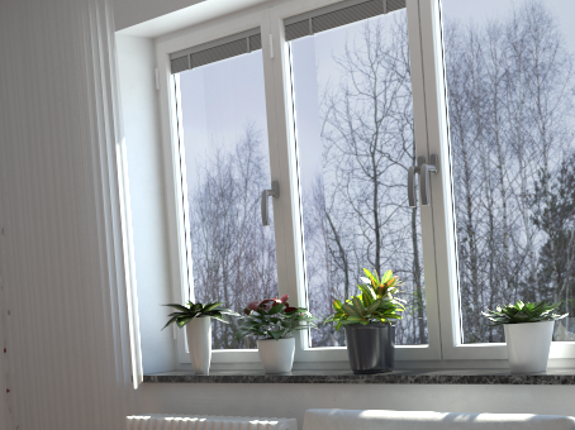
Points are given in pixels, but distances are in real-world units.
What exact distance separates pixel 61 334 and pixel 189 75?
4.36ft

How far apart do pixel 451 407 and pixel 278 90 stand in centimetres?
157

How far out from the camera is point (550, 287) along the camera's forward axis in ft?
12.4

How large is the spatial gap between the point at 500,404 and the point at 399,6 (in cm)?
154

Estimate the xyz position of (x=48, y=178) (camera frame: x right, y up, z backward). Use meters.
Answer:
(-1.10, 0.16, -5.25)

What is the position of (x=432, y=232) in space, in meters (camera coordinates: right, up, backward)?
(0.53, -0.06, -4.08)

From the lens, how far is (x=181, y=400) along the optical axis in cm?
472

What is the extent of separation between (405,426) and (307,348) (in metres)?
1.12

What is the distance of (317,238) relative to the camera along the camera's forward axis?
453 cm

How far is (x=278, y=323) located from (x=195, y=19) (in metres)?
1.41

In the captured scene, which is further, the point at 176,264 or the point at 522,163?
the point at 176,264

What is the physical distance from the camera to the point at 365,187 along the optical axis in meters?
4.35

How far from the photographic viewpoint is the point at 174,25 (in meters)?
4.99

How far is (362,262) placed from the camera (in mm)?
4357

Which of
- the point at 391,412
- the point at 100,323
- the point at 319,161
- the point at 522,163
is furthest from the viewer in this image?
the point at 100,323

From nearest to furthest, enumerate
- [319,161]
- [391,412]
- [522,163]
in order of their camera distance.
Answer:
[391,412], [522,163], [319,161]

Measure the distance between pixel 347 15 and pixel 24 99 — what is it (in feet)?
5.80

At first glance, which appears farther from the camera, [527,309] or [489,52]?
[489,52]

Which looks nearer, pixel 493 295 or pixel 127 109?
pixel 493 295

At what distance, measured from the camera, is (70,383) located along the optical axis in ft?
16.9

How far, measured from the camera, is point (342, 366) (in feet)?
14.4

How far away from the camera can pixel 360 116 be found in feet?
14.3

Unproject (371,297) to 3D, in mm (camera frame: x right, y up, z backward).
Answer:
(306, -301, -4059)
